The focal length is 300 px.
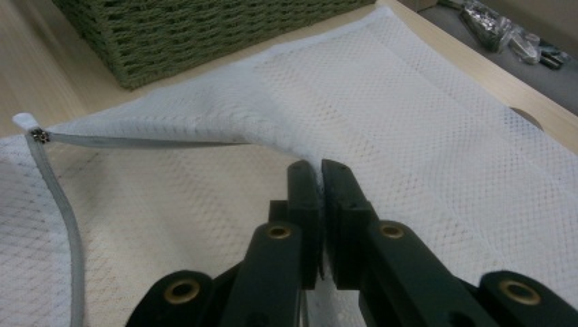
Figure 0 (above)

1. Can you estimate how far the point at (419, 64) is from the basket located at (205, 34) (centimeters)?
24.8 centimetres
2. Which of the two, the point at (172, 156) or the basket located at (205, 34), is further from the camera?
the basket located at (205, 34)
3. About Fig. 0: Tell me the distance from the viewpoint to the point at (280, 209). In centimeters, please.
8.9 centimetres
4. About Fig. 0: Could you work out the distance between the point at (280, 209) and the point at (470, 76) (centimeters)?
37.2 centimetres
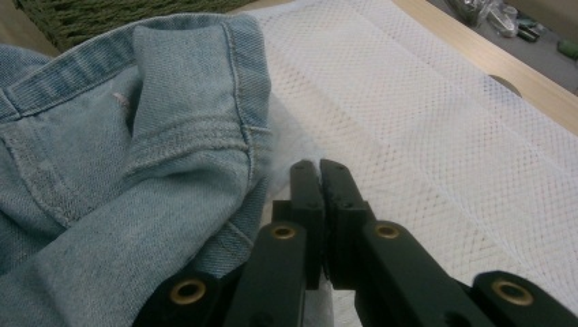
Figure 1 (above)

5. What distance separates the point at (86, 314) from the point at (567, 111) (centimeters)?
45.0 centimetres
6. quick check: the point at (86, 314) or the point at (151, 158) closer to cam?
the point at (86, 314)
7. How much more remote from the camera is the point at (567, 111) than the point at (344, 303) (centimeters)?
15.6 centimetres
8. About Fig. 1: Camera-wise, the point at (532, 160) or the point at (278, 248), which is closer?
the point at (278, 248)
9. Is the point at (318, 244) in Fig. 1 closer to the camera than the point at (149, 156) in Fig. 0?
yes
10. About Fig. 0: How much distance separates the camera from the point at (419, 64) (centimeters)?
35.5 centimetres
